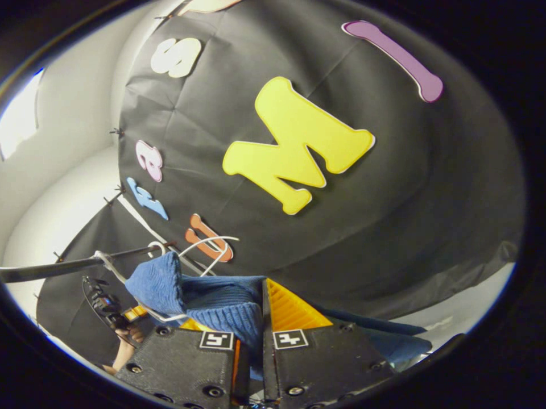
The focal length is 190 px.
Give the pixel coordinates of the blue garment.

<207, 301>

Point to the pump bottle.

pump bottle not visible

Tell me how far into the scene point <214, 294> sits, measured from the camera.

11.1 centimeters

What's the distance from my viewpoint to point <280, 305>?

10.2 centimeters

